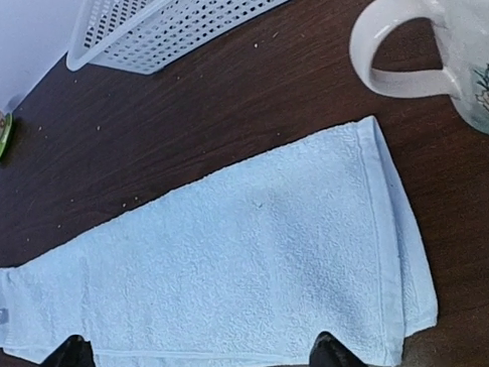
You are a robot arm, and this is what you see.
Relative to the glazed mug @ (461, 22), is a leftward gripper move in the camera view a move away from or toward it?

away from

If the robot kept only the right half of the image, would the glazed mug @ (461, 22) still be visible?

yes

